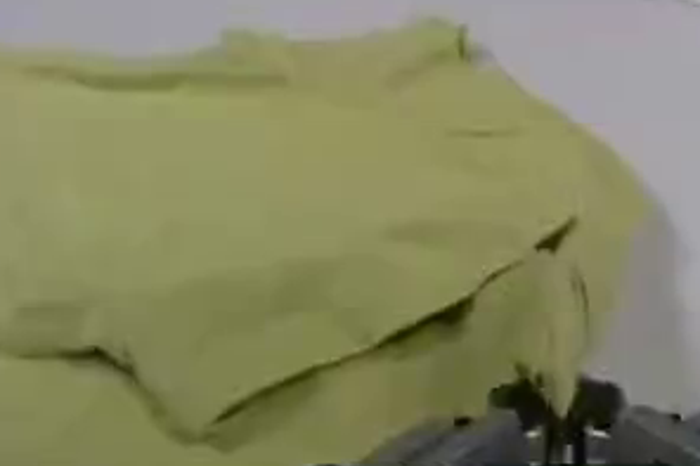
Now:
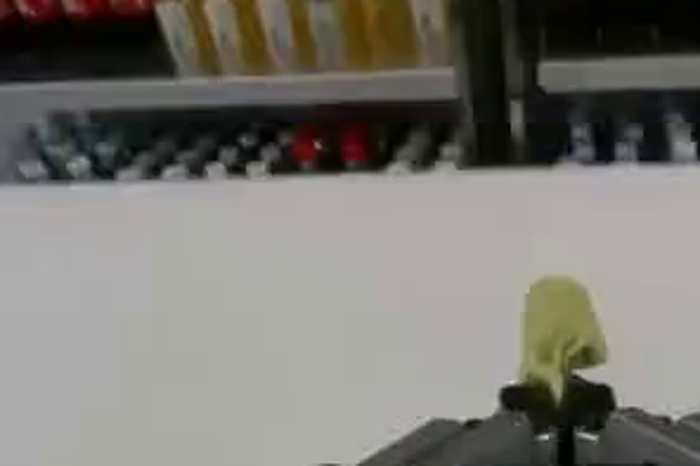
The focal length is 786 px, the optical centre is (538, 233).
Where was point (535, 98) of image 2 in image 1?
out of view
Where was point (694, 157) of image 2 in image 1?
hidden
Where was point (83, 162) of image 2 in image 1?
out of view
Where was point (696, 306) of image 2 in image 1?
[589, 72]
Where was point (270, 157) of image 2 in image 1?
out of view
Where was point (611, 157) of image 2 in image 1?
hidden
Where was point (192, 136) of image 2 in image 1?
out of view
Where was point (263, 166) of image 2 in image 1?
out of view
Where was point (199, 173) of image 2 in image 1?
out of view
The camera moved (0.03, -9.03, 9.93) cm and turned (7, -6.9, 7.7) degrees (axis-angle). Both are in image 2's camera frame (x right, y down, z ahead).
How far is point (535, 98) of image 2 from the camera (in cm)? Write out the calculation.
Match in image 1: out of view, so can't triangulate
Depth by eye: about 105.2 cm
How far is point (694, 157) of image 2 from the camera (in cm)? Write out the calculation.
Match in image 1: hidden, so can't triangulate
Depth by eye: about 110.8 cm
